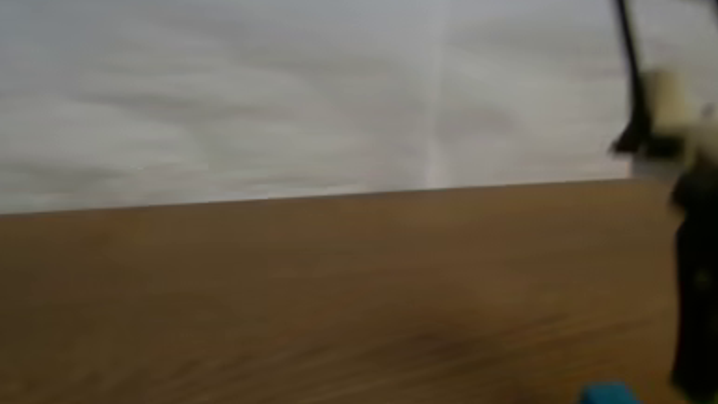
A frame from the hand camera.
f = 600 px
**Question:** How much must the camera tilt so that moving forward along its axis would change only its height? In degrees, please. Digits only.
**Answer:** 67

